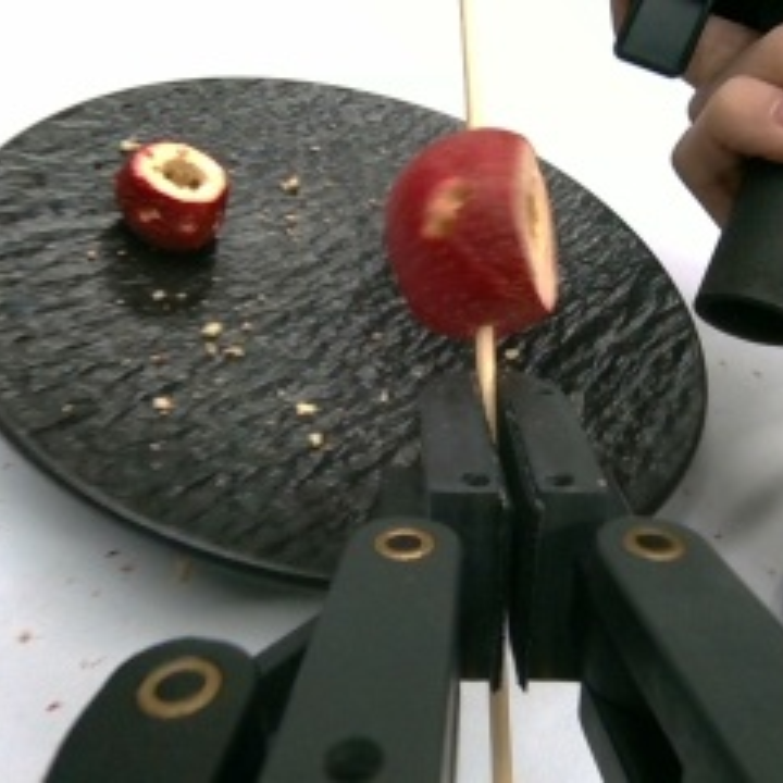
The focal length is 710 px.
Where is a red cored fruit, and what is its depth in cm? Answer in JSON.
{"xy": [171, 181], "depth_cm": 20.2}
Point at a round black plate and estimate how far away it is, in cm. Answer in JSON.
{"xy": [158, 419], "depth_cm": 15.6}
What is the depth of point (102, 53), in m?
0.289
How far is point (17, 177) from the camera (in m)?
0.190
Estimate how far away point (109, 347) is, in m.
0.168
